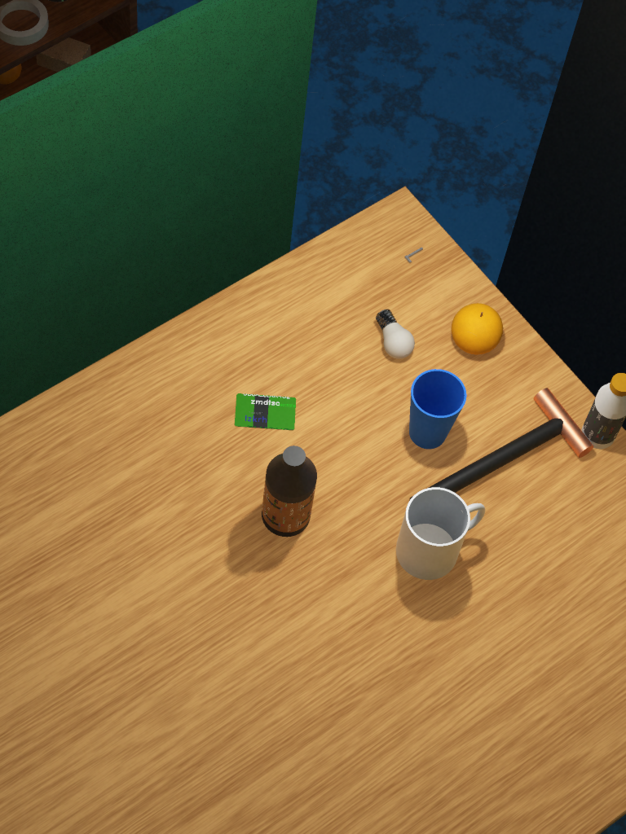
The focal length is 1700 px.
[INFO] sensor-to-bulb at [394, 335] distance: 2.5 m
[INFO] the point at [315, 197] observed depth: 3.4 m
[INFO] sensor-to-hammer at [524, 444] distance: 2.4 m
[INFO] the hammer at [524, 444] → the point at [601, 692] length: 0.4 m
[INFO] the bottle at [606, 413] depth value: 2.4 m
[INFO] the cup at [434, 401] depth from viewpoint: 2.4 m
